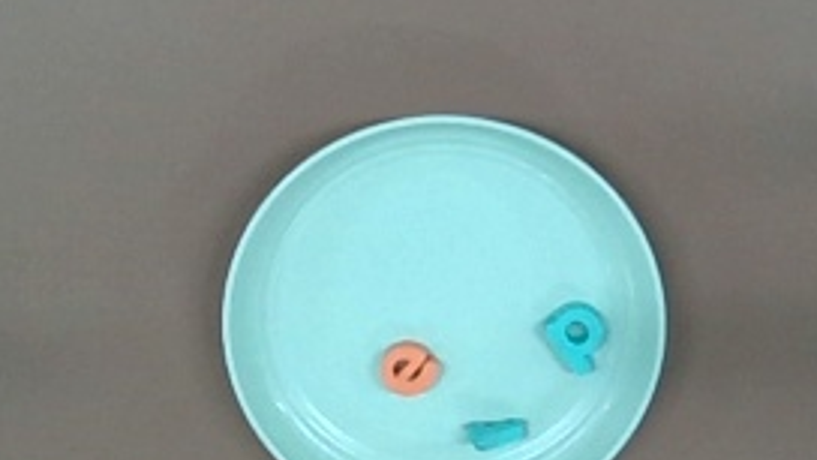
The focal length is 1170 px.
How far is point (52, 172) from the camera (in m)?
0.525
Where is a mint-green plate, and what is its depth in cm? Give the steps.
Pixel: (434, 230)
Edge pixels: (223, 323), (665, 323)
Apparent span = 665 - 223 = 442 px
Actual span ~ 19.9 cm
Depth = focal length * actual span / apparent span = 1170 * 19.9 / 442 = 52.7 cm
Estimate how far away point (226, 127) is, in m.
0.519
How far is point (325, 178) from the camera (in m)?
0.513
